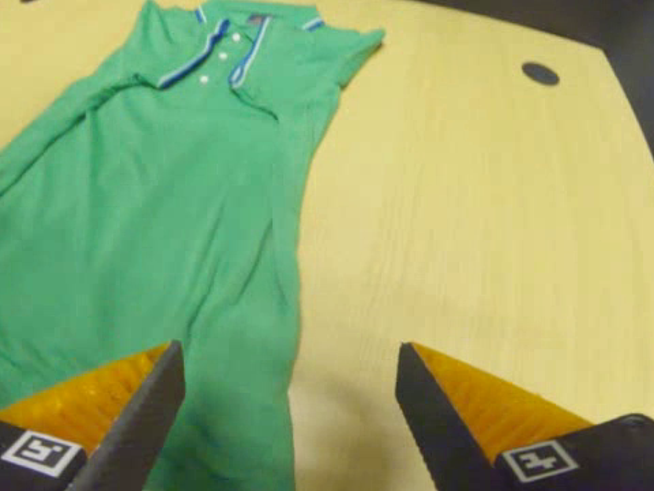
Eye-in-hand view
Q1. When you look at this picture and think about how far things are from the camera, which would you say is nearer, the spot at pixel <267, 377> or the spot at pixel <52, 137>?
A1. The spot at pixel <267, 377>.

Q2. When you look at this picture and think about how far things are from the camera, which would you say is nearer, the spot at pixel <258, 203> or the spot at pixel <207, 0>?
A2. The spot at pixel <258, 203>.

Q3. When you look at this picture and think about how far things are from the camera, which would you say is nearer, the spot at pixel <299, 146> or the spot at pixel <551, 353>?
A3. The spot at pixel <551, 353>.

